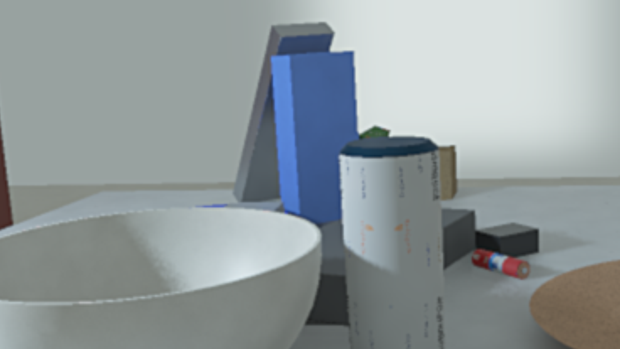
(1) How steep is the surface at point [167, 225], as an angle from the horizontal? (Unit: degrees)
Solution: 85
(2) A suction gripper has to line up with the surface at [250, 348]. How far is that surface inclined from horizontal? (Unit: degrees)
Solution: 66
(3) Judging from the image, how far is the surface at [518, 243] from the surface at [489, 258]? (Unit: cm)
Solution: 5.1
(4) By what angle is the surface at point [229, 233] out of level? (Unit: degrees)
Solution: 82
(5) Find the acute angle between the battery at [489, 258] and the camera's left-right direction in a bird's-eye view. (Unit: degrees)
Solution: 58
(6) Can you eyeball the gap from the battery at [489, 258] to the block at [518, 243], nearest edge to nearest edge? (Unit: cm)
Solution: 1.7
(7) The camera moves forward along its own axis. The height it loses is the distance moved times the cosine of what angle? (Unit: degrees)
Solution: 81
